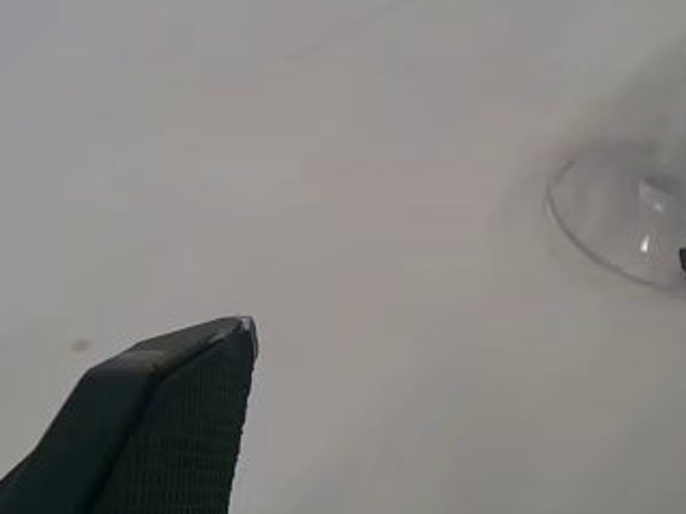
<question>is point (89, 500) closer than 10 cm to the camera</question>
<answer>yes</answer>
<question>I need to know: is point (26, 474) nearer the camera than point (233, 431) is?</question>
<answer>yes</answer>
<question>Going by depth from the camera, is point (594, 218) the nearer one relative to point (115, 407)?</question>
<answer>no</answer>
